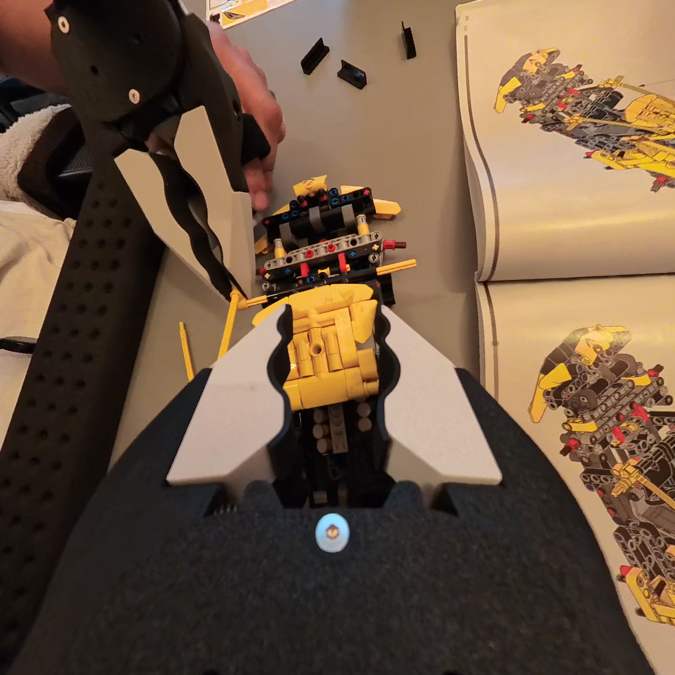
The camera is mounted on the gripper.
From the lens, pixel (545, 111) is about 204 mm away.
From the lens, pixel (419, 323) is about 201 mm away.
From the lens, pixel (596, 588) is about 46 mm away.
From the lens, pixel (57, 57) is about 143 mm away.
From the lens, pixel (508, 173) is about 174 mm away.
From the lens, pixel (32, 454) is about 230 mm away.
A string stretched from pixel (508, 173) to pixel (545, 111) would measure 82 mm.
The depth of pixel (309, 592) is 43 mm.
